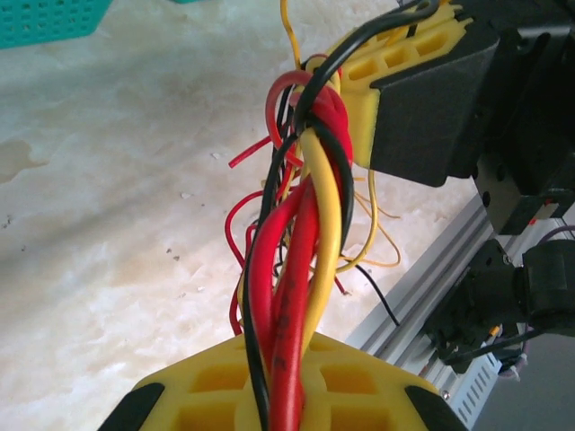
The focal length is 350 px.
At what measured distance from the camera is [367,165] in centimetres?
14.2

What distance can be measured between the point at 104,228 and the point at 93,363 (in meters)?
0.10

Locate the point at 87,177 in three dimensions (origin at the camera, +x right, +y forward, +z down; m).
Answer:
(-0.151, 0.273, -0.032)

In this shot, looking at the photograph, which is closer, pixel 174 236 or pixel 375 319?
pixel 174 236

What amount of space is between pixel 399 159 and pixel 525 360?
460 mm

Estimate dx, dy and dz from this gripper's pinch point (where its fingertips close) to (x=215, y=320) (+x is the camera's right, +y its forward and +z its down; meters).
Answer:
(-0.055, 0.194, 0.049)

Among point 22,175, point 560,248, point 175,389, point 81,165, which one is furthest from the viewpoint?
point 560,248

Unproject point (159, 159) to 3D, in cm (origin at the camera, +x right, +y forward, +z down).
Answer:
(-10.5, 30.4, -5.1)

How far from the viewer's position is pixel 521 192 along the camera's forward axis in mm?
121

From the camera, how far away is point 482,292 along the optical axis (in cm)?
40.3

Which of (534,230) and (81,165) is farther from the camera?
(534,230)

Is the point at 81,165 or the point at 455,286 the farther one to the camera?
the point at 455,286

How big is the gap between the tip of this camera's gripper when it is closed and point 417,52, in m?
0.11

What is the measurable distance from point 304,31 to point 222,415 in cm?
46.5

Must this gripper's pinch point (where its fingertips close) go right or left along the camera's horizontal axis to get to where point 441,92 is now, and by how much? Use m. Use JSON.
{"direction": "right", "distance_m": 0.052}

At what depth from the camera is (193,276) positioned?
0.950ft

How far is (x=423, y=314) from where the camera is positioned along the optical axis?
0.40 m

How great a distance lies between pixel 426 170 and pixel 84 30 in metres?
0.30

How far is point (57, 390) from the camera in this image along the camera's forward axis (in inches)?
8.93

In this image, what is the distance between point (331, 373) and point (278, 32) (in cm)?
42.7

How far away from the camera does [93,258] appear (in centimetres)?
25.9

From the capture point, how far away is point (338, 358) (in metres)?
0.07

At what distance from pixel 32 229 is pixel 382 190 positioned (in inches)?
13.67

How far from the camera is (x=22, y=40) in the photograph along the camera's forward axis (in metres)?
0.27

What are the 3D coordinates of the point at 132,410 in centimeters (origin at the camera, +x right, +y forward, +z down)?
(-2.4, 5.7, 3.1)

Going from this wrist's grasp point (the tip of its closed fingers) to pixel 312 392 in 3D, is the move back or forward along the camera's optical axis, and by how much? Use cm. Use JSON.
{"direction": "back", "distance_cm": 3.2}

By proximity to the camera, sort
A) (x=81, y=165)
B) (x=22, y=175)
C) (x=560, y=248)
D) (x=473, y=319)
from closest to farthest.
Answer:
(x=22, y=175)
(x=81, y=165)
(x=560, y=248)
(x=473, y=319)
